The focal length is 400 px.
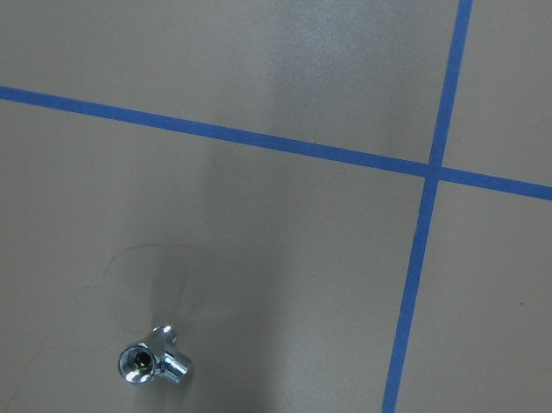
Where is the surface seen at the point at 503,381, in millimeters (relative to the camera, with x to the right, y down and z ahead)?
(172, 133, 306)

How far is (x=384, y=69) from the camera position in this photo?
0.312 metres

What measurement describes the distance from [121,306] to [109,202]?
0.268 feet

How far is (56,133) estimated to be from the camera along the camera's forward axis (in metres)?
0.317

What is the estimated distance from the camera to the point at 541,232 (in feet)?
1.007

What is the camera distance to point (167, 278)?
314mm

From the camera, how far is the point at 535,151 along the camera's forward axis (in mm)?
308

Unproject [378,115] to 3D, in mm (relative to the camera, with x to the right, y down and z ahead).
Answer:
(79, -70, 311)

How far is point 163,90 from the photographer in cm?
31.6

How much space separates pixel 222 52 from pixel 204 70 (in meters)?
0.020

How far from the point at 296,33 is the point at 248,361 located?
0.257 meters

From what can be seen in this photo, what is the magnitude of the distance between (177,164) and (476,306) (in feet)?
0.832

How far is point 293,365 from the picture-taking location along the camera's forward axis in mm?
311

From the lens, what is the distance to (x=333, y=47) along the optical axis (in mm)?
313

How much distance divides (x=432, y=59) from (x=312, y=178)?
130mm

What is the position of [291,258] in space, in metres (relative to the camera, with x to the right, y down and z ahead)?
(0.012, 0.040, 0.312)

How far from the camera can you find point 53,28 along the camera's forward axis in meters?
0.319

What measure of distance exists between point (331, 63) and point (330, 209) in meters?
0.113
